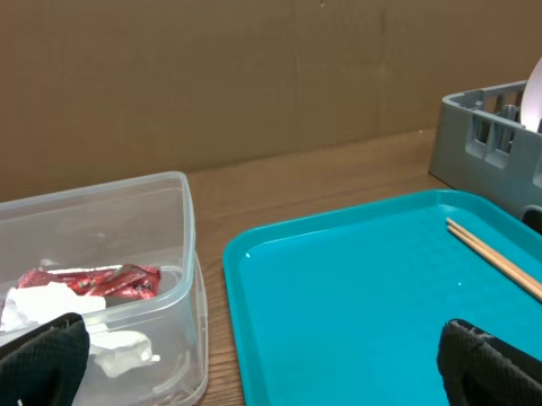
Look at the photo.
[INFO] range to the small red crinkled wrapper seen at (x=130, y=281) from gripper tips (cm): 26.6
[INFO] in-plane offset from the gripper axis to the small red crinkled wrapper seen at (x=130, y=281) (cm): left 12.1, down 13.5
